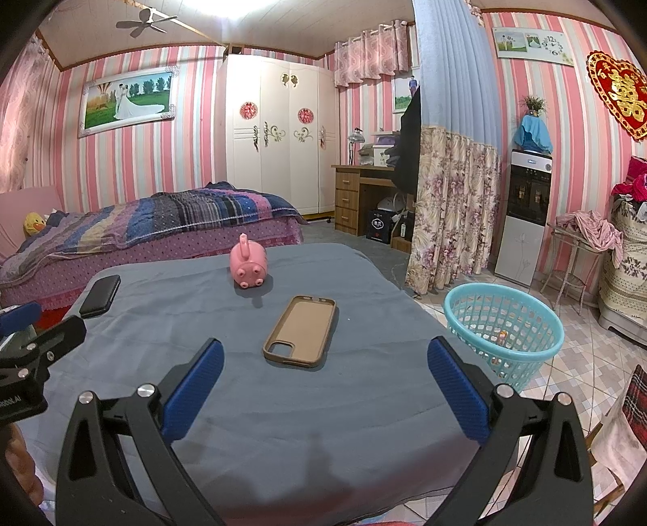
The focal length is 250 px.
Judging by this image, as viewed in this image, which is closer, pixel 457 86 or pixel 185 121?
pixel 457 86

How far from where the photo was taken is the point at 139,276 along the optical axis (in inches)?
18.91

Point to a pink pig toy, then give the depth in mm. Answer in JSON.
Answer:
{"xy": [248, 263], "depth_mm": 444}

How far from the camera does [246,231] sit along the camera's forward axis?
4.418 ft

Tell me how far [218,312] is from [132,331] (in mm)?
162

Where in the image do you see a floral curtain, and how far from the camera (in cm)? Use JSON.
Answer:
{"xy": [453, 219], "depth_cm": 125.7}

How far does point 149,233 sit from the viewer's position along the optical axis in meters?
1.03

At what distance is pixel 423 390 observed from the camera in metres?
0.24

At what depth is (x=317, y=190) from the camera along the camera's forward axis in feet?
10.38

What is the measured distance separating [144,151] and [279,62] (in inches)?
77.43

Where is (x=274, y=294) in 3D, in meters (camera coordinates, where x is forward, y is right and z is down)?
(0.443, -0.089, 0.051)

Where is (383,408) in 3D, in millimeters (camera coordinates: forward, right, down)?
(227, 63, 150)

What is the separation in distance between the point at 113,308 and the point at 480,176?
182.9cm

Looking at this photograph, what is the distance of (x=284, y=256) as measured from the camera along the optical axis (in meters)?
0.59

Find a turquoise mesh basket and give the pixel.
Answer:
(504, 330)

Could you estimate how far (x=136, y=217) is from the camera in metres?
1.11

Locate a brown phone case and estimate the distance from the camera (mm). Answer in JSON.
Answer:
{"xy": [301, 330], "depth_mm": 349}

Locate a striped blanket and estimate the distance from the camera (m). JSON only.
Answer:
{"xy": [162, 219], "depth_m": 1.104}

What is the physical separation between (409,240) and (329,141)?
1.83 metres

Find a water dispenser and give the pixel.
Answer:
(524, 219)

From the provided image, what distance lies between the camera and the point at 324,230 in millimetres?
2824

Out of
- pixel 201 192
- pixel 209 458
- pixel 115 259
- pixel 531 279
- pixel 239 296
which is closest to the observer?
pixel 209 458

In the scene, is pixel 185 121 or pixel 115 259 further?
pixel 185 121
